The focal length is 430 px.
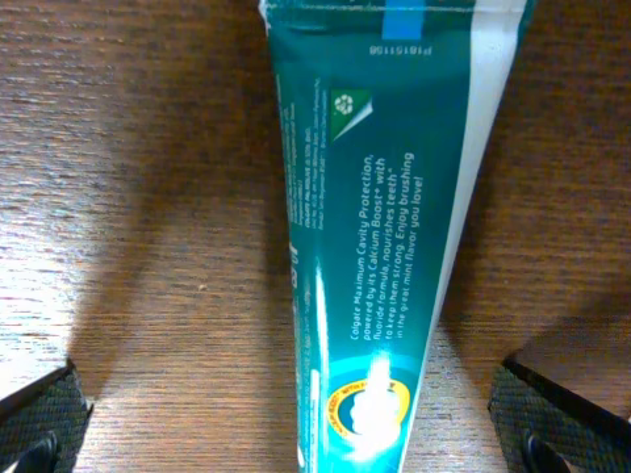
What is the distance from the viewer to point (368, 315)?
67mm

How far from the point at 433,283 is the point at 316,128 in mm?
29

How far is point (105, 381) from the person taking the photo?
9.4cm

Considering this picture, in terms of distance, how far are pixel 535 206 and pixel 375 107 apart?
0.039 metres

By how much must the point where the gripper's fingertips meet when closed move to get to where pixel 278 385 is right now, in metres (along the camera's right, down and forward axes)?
(-0.003, 0.000, 0.003)

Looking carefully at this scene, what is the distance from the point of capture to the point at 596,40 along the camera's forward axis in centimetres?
6.4

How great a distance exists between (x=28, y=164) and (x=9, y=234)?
1.5cm

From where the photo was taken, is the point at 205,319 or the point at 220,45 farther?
the point at 205,319

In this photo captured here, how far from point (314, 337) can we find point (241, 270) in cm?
2.1

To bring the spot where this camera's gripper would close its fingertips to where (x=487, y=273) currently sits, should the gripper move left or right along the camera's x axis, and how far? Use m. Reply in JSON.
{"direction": "right", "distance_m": 0.039}

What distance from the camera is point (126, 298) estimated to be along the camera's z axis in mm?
84

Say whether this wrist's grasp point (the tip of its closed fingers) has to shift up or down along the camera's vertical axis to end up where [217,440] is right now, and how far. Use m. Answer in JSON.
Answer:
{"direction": "down", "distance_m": 0.018}

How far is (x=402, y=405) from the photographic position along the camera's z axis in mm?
76

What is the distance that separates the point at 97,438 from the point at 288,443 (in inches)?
1.90

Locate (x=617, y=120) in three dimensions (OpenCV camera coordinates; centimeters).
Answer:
(4.8, -1.9, 7.0)

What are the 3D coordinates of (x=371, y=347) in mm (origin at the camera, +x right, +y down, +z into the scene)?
(9, 18, 70)

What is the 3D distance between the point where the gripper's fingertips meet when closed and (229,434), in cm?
2.4

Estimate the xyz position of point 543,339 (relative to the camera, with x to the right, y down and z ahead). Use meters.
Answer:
(0.049, 0.022, 0.094)

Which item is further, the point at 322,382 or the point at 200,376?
the point at 200,376

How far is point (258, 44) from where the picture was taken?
62 millimetres

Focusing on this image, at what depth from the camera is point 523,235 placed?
0.264ft

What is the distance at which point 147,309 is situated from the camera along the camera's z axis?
0.280 ft

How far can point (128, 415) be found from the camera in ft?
0.330

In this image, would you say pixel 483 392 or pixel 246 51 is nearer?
pixel 246 51

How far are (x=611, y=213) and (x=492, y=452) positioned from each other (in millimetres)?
70
